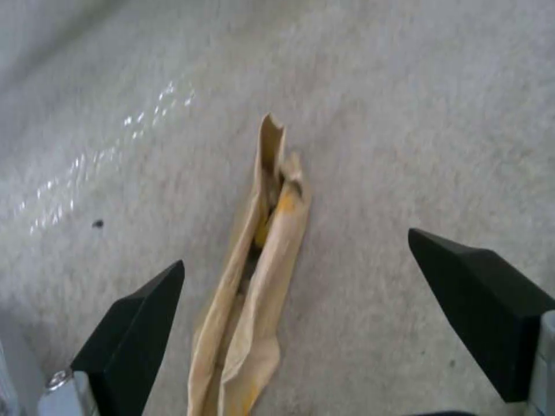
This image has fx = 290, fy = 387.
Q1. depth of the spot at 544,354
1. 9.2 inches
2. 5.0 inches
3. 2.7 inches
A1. 3. 2.7 inches

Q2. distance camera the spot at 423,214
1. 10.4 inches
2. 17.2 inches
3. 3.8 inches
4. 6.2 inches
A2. 1. 10.4 inches

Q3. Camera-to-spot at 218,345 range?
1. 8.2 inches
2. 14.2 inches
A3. 1. 8.2 inches

